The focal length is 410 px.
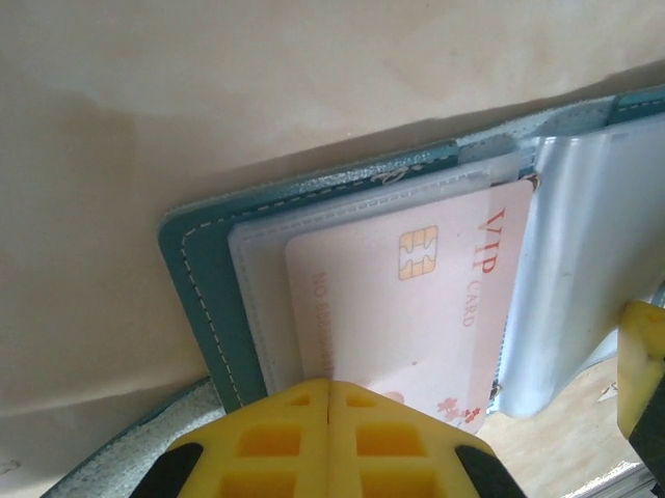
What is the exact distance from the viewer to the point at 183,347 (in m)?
0.083

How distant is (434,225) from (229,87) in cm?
4.5

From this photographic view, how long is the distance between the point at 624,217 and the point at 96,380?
0.131 metres

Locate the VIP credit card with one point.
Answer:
(417,301)

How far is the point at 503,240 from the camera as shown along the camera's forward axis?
0.090 m

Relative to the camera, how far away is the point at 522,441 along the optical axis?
172mm

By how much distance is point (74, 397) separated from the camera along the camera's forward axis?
81 mm

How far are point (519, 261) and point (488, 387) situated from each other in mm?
42

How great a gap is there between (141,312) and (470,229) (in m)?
0.067

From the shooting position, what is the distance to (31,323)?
71 millimetres

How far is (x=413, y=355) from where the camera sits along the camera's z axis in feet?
0.314

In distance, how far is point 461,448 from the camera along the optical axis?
63 millimetres

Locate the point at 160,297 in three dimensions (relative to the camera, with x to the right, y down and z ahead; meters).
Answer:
(-0.031, 0.008, 0.076)

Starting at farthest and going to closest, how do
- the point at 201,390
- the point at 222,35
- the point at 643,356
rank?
1. the point at 643,356
2. the point at 201,390
3. the point at 222,35

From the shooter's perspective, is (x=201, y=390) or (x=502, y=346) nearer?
(x=201, y=390)

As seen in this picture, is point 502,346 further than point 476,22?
Yes

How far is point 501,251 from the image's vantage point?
3.60 inches

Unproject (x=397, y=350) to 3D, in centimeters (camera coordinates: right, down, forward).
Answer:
(1.6, 2.2, 9.3)
